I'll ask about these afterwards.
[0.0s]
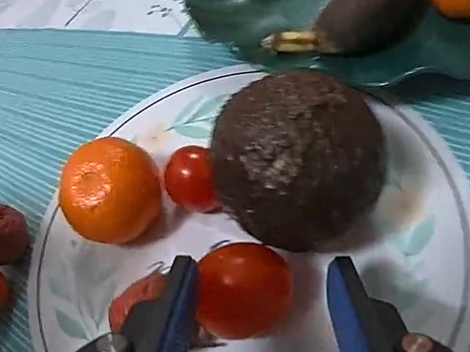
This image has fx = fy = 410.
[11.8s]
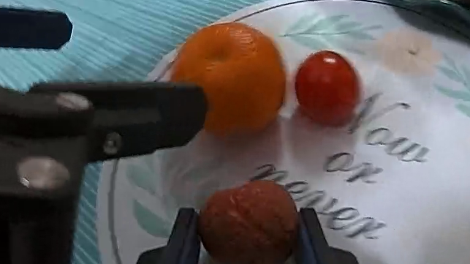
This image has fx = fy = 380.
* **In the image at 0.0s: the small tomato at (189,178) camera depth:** 16 cm
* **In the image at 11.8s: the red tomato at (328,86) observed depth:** 14 cm
